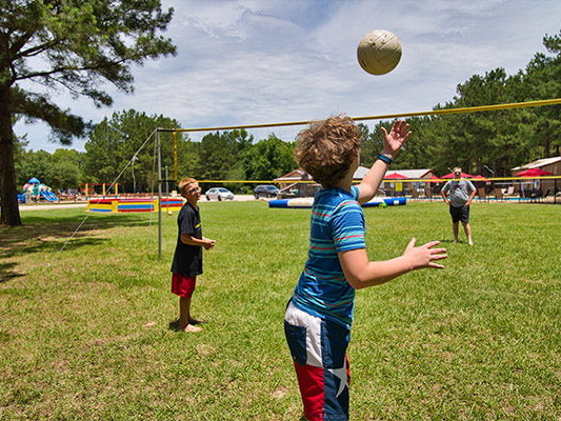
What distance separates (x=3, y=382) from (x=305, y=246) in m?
7.02

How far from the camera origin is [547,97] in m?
27.8

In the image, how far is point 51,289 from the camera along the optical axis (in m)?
6.19

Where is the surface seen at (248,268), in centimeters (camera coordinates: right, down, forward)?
(-58, 107, 729)

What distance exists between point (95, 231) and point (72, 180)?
57.9m

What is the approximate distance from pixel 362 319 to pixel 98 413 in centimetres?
283

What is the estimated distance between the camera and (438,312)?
474 centimetres

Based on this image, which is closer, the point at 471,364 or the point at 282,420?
the point at 282,420

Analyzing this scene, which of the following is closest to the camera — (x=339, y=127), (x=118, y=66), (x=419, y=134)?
(x=339, y=127)

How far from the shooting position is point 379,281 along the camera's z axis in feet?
5.30

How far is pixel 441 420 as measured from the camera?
8.81 feet

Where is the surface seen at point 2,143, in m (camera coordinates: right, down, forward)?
(-10.30, -2.48, 14.69)

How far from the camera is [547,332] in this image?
4072mm

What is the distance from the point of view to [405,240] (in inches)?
415

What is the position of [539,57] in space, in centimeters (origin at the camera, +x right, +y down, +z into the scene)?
(2656, -1571, 4115)

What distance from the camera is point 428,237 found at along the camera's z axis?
432 inches

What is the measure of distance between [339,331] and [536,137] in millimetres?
34332

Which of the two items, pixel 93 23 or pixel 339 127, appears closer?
pixel 339 127

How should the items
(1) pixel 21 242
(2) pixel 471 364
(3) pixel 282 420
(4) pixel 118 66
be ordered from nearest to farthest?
1. (3) pixel 282 420
2. (2) pixel 471 364
3. (1) pixel 21 242
4. (4) pixel 118 66

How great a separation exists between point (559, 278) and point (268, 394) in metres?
5.35

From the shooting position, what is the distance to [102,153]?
60845 millimetres

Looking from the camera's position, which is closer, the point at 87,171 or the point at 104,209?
the point at 104,209

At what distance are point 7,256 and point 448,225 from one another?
12909mm
